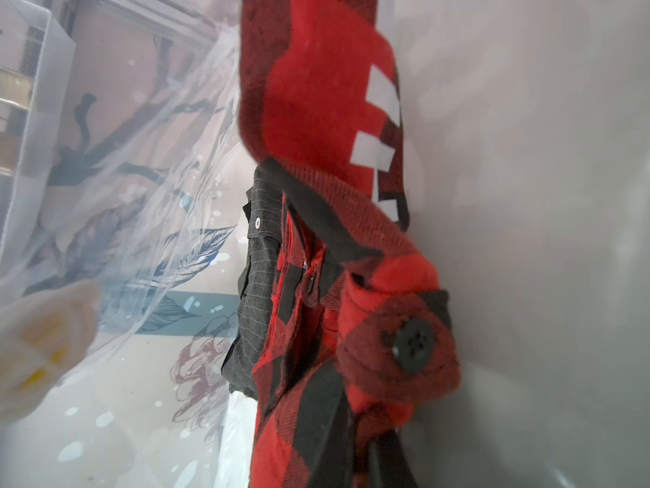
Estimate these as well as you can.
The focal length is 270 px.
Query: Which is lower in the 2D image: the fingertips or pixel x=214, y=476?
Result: pixel x=214, y=476
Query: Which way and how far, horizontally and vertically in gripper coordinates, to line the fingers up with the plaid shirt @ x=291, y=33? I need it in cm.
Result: left by 1.6; up by 10.0
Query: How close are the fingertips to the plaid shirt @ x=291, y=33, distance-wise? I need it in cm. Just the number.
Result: 10.3
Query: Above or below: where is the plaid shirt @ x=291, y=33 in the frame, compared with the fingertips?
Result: above
